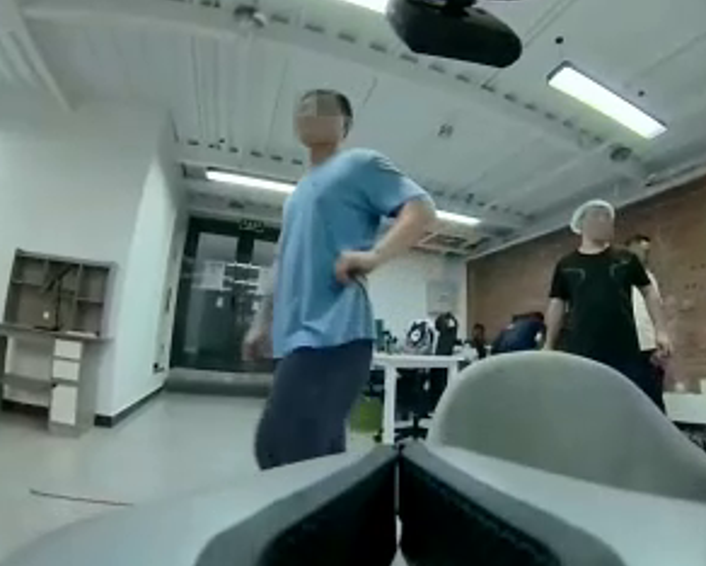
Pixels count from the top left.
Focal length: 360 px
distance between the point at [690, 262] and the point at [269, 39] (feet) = 14.2
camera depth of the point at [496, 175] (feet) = 13.5
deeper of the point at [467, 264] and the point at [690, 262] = point at [467, 264]
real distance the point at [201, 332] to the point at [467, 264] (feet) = 13.8
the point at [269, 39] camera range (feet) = 7.0
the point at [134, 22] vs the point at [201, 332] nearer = point at [134, 22]
